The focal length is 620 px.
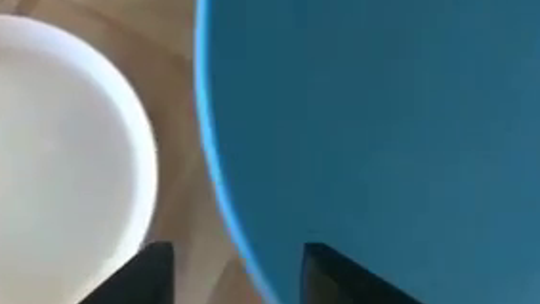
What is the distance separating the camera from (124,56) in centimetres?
38.1

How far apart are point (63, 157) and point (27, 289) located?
0.079 m

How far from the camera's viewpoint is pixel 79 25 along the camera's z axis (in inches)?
14.89

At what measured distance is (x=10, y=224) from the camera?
1.107 ft

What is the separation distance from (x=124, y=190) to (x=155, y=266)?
27.7cm

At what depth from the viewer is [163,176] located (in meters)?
0.369

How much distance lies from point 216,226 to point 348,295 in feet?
0.947

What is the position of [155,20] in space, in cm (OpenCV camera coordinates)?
(-7.3, -8.4, 38.8)

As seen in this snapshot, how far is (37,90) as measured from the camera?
359 mm

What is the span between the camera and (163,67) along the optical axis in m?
0.386

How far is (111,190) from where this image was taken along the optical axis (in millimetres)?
357

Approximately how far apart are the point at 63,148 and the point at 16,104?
0.039 m

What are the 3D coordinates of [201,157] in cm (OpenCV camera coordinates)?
(-4.3, 0.4, 37.8)

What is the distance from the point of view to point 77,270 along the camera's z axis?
34.1 cm

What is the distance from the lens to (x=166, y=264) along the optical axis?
0.309ft

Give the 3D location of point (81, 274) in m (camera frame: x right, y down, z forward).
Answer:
(-0.108, 0.070, 0.341)
